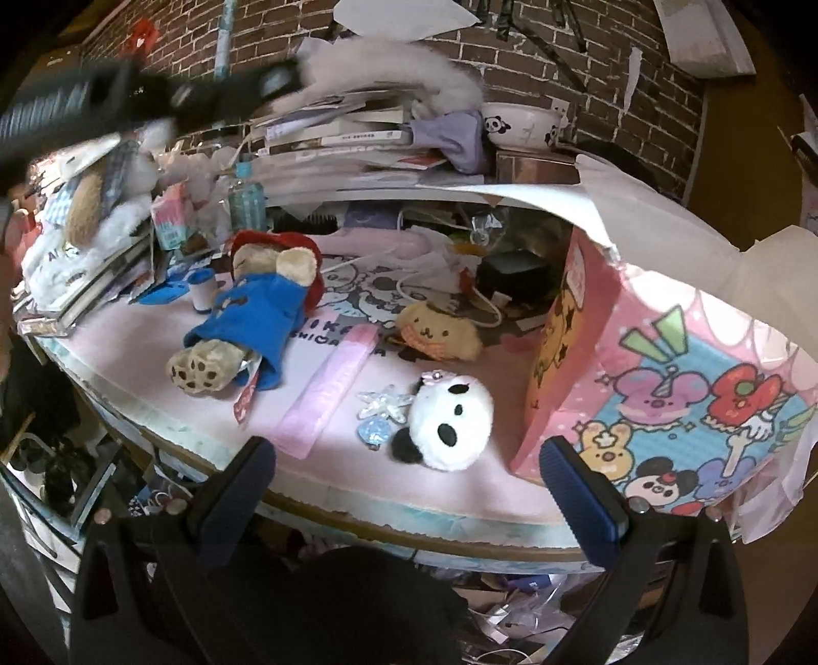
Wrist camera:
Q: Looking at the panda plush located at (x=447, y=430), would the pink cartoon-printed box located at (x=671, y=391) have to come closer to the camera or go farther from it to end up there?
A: farther
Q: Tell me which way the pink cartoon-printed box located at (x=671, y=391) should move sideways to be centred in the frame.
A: left
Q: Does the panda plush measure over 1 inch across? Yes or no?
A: yes
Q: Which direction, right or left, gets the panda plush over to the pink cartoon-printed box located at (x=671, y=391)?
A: right
